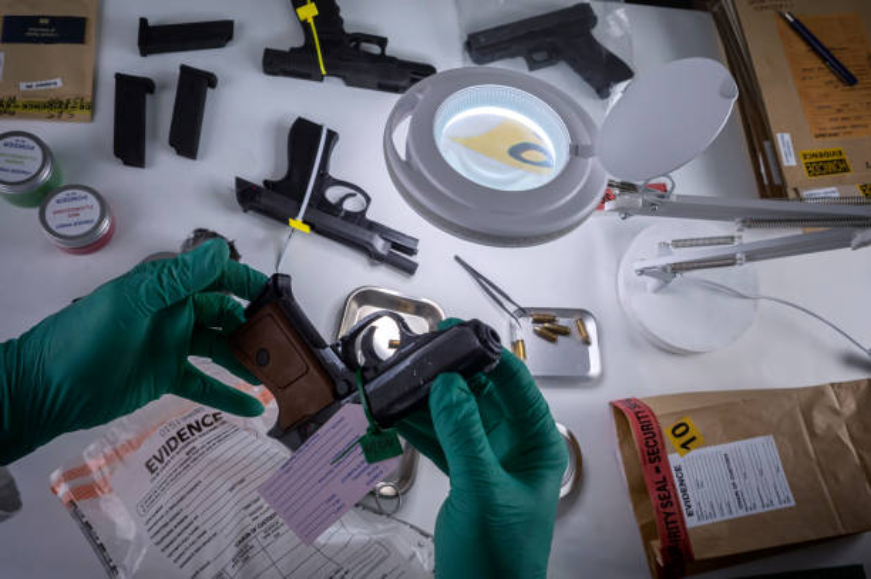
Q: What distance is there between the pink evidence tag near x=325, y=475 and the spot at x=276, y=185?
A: Estimated: 12.8 in.
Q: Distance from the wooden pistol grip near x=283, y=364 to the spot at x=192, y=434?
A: Estimated: 3.8 in.
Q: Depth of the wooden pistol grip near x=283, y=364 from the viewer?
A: Depth: 18.1 in.
